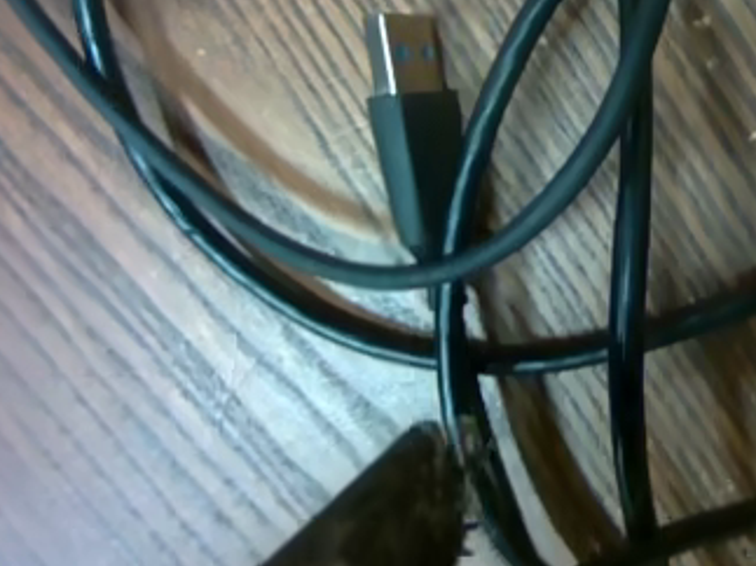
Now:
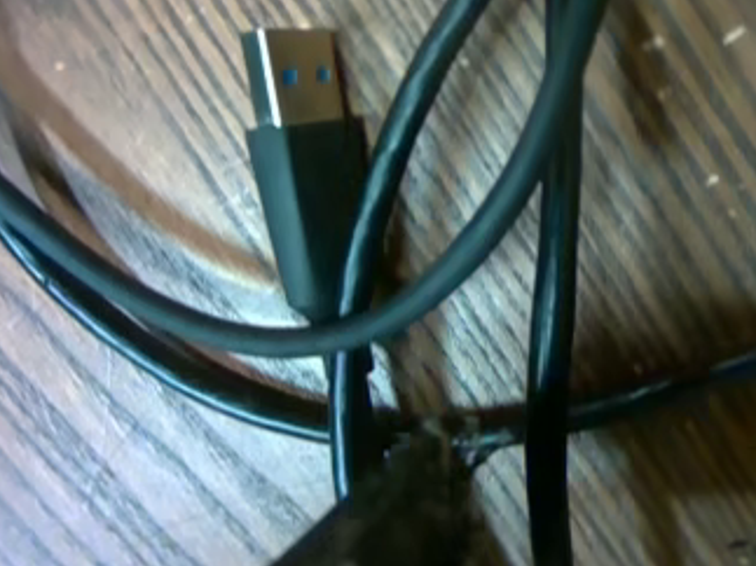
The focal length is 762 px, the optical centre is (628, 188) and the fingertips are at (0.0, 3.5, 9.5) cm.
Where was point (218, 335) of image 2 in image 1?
[341, 271]
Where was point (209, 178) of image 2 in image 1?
[325, 144]
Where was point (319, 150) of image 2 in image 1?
[425, 116]
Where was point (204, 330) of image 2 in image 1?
[329, 267]
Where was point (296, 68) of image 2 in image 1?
[406, 46]
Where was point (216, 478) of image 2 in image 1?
[328, 403]
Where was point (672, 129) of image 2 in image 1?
[720, 93]
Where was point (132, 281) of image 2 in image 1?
[263, 229]
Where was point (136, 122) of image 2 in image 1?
[265, 98]
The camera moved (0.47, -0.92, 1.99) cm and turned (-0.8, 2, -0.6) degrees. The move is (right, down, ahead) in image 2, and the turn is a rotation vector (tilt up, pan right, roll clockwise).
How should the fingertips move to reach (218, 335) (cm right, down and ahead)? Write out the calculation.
Match in image 1: (341, 271)
Lens distortion: small
Corrected for the turn = (341, 271) rotated by (0.8, -2, 0.6) degrees = (310, 258)
Disparity in x = 310 - 218 = 92 px
Pixels from centre = 310 - 628 = -318 px
Depth = (focal length * move right - pixels from centre * move ahead) / disparity = (762 * 0.47 - (-318) * 1.99) / 92 = (358.14 - (-632.82)) / 92 = 990.96 / 92 = 10.8 cm
Right of the camera = (x - centre x) * depth / focal length = (218 - 628) * 10.8 / 762 = -5.8 cm
Down from the camera = (y - centre y) * depth / focal length = (335 - 188) * 10.8 / 762 = 2.1 cm
From the fingertips = (right, down, depth) - fingertips = (-5.8, 2.1, 10.8) - (0.0, 3.5, 9.5) = (-5.8, -1.4, 1.3) cm
Would closing now pinch that exact spot? no
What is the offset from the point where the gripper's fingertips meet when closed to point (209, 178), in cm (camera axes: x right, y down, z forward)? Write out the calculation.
Match in image 1: (325, 144)
Lens distortion: small
Corrected for the turn = (325, 144) rotated by (0.8, -2, 0.6) degrees = (294, 129)
Disparity in x = 294 - 209 = 85 px
Pixels from centre = 294 - 628 = -334 px
Depth = (focal length * move right - pixels from centre * move ahead) / disparity = (762 * 0.47 - (-334) * 1.99) / 85 = (358.14 - (-664.66)) / 85 = 1022.8 / 85 = 12.0 cm
Right of the camera = (x - centre x) * depth / focal length = (209 - 628) * 12.0 / 762 = -6.6 cm
Down from the camera = (y - centre y) * depth / focal length = (178 - 188) * 12.0 / 762 = -0.2 cm
From the fingertips = (right, down, depth) - fingertips = (-6.6, -0.2, 12.0) - (0.0, 3.5, 9.5) = (-6.6, -3.7, 2.5) cm
Would closing now pinch that exact spot? no
